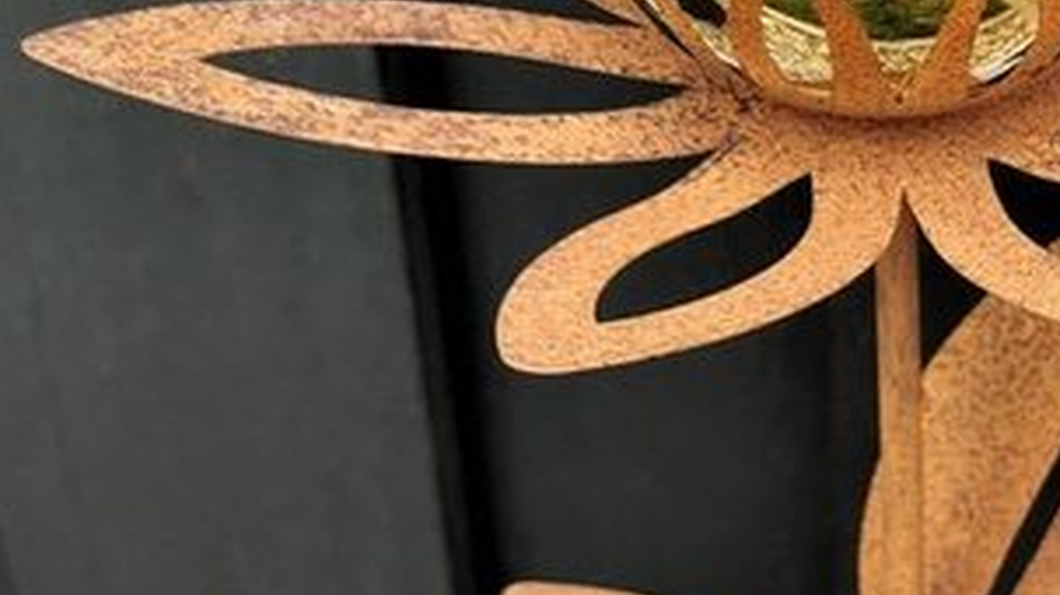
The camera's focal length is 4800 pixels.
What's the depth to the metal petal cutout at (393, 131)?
93.5 cm
